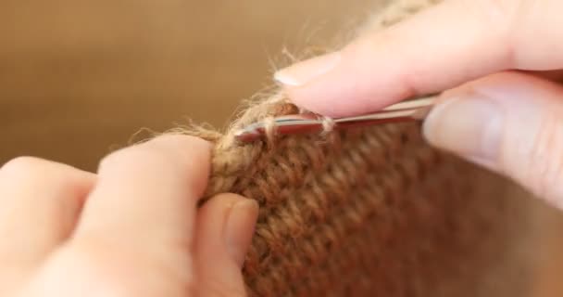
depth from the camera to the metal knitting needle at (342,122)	21.1 centimeters
